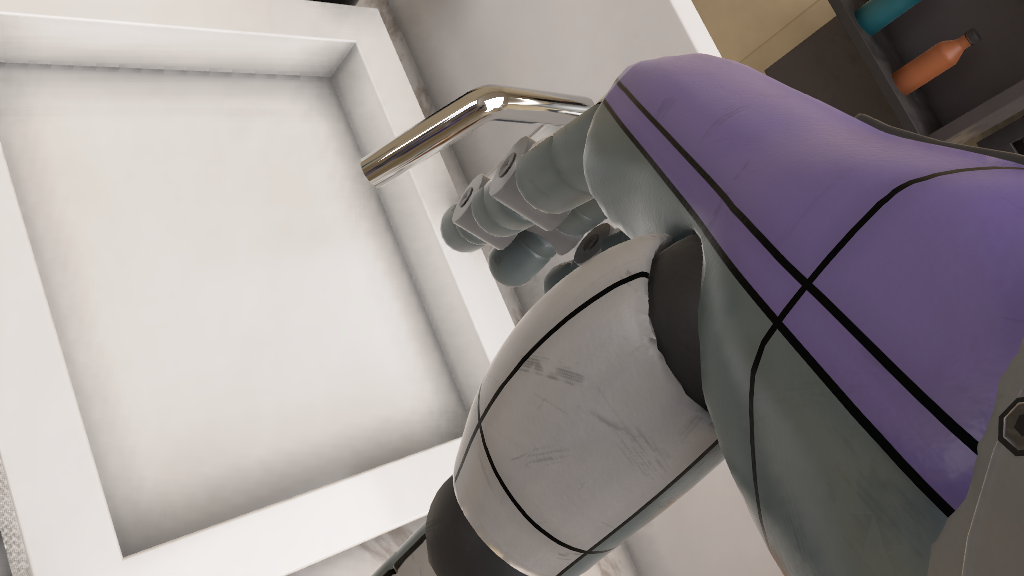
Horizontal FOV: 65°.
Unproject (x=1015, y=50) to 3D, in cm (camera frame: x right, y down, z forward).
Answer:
(111.3, -52.5, 178.2)

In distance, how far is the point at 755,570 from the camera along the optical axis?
0.607 m

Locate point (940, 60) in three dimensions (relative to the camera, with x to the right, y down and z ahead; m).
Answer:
(0.934, -0.496, 1.757)

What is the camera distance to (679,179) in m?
0.099

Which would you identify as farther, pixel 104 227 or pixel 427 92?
pixel 427 92

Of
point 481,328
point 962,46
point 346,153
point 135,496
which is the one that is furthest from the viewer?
point 962,46

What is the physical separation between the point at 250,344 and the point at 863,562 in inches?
21.12

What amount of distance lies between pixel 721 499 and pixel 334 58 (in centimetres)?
48.0

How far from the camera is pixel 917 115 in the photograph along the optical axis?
1.826 metres

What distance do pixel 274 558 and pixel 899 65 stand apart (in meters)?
1.919

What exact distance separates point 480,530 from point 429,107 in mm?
721

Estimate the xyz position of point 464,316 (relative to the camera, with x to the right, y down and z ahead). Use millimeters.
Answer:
(-37, 22, 628)

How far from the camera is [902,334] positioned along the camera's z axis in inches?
2.47

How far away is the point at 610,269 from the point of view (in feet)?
0.309

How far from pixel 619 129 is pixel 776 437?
6.3 cm

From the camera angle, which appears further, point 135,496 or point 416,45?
point 416,45

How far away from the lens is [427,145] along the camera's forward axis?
1.624ft

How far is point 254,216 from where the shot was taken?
1.981ft

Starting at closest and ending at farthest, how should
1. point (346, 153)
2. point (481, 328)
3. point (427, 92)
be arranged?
point (481, 328) → point (346, 153) → point (427, 92)

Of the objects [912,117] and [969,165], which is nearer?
[969,165]

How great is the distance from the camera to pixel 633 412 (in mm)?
90

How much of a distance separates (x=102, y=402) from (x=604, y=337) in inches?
18.65

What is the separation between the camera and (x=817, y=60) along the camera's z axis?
2.096 m
